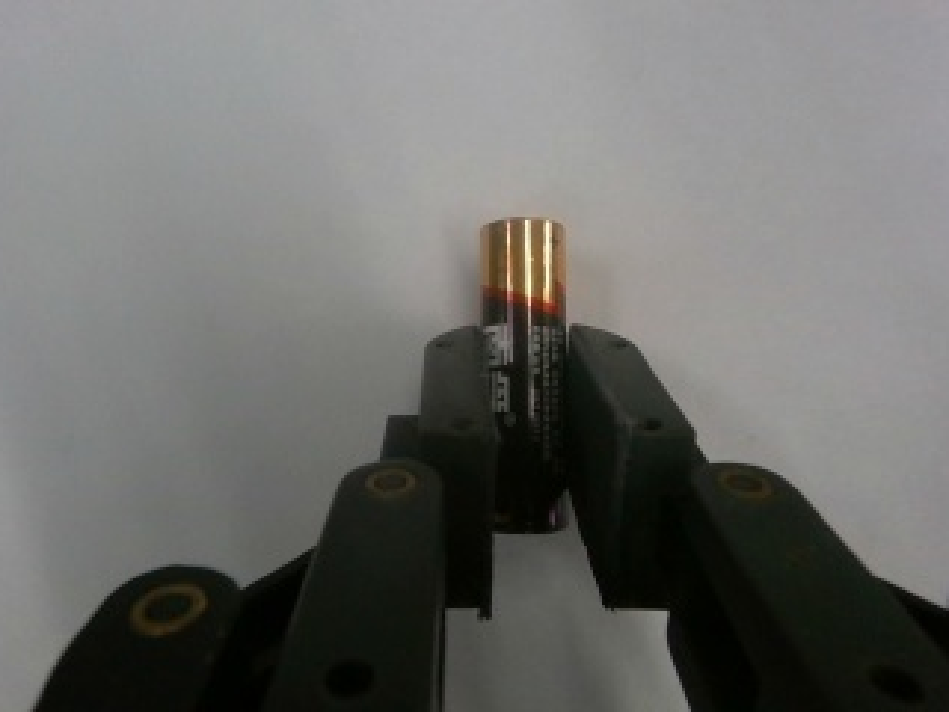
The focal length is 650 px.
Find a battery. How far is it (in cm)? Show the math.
Location: (523, 241)
Edges: (523, 218), (523, 532)
Span in pixels = 532 - 218 = 314 px
Physical span ≈ 4.3 cm
Depth = focal length × physical span / span in pixels = 650 × 4.3 / 314 = 8.9 cm
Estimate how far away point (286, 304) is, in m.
0.124
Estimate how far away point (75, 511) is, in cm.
11.9
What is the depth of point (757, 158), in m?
0.123
